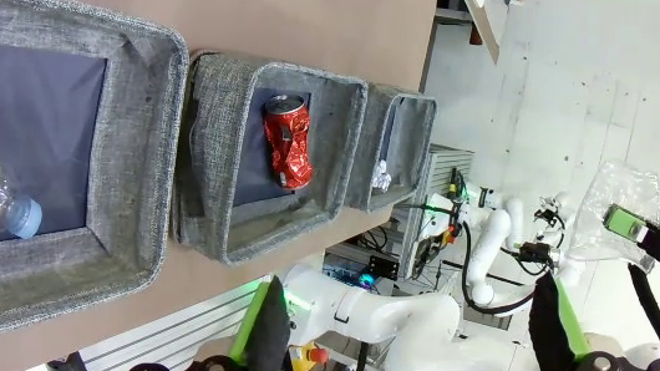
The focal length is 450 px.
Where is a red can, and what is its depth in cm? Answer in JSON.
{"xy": [287, 120], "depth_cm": 55.4}
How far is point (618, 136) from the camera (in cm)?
326.5
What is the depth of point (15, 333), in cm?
28.8
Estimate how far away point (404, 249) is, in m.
2.04
